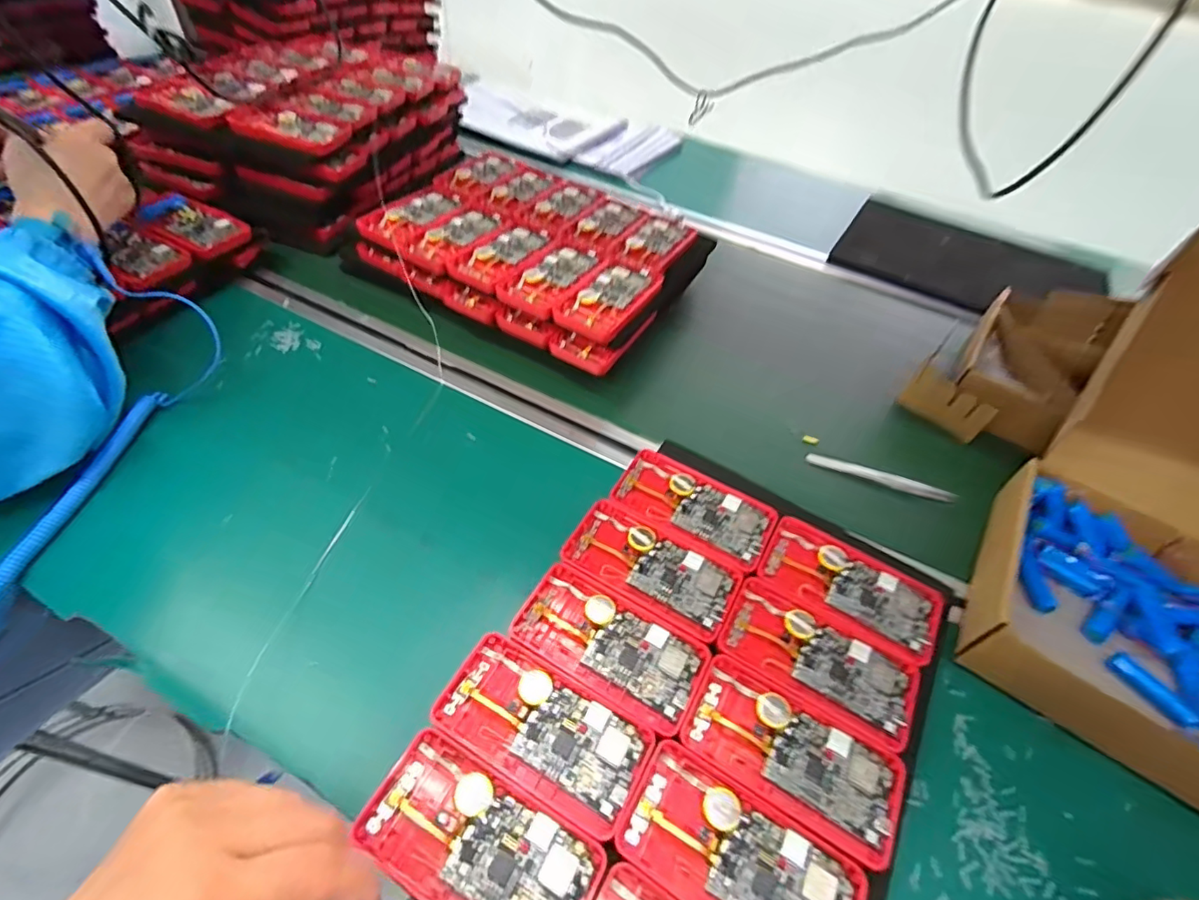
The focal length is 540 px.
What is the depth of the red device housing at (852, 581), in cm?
39.4
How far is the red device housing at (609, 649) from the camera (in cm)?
34.9
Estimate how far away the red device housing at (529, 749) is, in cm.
31.5
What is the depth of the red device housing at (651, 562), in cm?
38.9
